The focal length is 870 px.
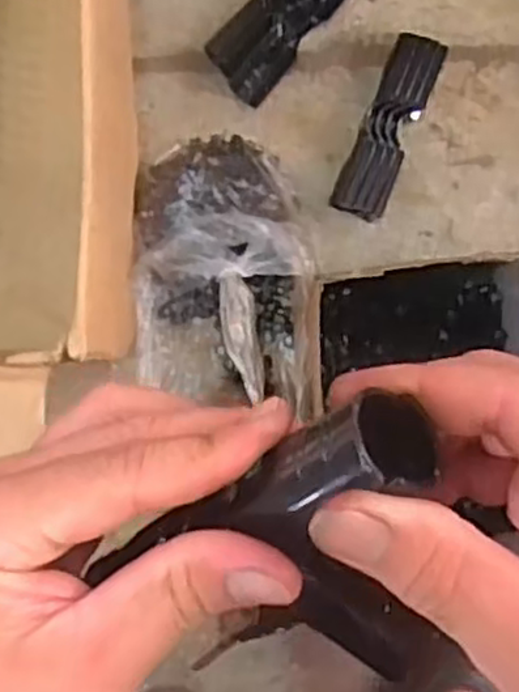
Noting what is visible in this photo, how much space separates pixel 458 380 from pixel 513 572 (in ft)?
0.165

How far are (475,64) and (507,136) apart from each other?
60mm

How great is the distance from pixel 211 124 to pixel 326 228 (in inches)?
4.44

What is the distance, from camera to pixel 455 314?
607 millimetres

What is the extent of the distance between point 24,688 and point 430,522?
109 mm

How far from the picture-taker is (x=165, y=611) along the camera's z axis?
0.232 m

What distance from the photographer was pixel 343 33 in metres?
0.639

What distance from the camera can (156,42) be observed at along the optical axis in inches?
24.79

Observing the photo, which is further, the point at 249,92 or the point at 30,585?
the point at 249,92

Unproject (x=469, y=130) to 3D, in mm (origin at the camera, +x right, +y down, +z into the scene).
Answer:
(157, -161, 642)

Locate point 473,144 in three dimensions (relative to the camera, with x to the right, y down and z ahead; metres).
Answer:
(0.160, -0.150, 0.642)

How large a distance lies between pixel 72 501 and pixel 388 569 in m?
0.084

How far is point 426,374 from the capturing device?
0.237 meters

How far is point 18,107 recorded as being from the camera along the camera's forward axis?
0.629 metres

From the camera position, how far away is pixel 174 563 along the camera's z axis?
0.235 metres

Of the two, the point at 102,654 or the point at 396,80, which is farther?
the point at 396,80

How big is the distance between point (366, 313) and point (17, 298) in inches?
9.80

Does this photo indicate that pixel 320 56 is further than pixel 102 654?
Yes

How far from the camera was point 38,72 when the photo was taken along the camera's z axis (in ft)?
2.060

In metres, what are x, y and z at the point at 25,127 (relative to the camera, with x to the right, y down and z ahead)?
(-0.170, -0.158, 0.629)

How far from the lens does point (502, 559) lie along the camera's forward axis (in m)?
0.217
